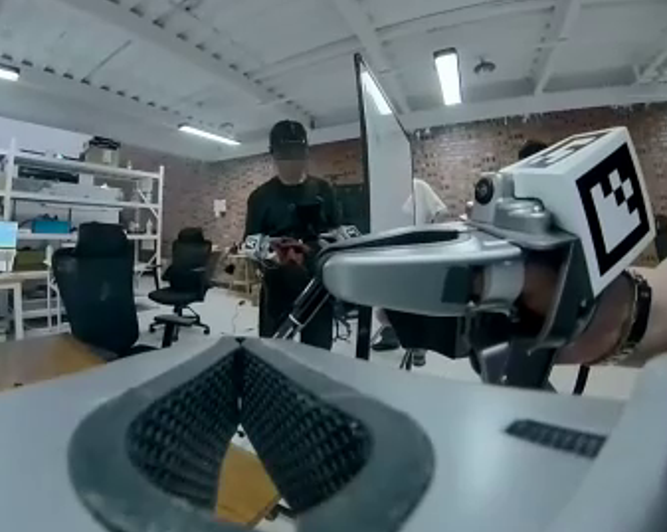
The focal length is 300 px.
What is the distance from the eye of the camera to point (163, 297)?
8.922 ft

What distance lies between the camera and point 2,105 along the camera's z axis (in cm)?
163.3

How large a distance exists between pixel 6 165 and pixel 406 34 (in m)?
4.229

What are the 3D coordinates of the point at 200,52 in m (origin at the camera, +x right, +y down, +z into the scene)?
(-1.189, -2.083, 2.223)

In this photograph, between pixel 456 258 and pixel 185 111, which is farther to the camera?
pixel 185 111

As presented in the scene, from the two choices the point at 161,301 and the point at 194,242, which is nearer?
the point at 161,301

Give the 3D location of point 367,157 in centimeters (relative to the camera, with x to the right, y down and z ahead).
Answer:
(10.6, -30.5, 84.2)

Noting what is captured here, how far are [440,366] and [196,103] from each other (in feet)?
14.043

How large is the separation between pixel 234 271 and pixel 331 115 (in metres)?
3.060

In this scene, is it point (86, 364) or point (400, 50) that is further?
point (400, 50)

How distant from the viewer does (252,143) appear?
4.706 meters

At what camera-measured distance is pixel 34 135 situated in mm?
2549

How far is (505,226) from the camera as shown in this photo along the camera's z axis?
0.179 metres

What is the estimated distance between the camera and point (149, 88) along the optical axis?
2.791m

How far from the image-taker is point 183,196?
5254 mm

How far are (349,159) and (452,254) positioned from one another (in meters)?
4.528

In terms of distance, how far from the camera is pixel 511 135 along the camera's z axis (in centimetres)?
371.6

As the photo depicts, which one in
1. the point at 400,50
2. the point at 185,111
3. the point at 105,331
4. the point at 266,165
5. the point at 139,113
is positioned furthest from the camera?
the point at 266,165

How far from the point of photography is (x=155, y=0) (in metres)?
1.433

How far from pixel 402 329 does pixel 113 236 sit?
1.589 metres

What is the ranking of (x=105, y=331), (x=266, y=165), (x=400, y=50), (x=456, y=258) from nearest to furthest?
(x=456, y=258) < (x=105, y=331) < (x=400, y=50) < (x=266, y=165)

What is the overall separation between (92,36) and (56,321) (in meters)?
2.985

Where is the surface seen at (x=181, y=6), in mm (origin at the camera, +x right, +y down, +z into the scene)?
(-1084, -2054, 1583)
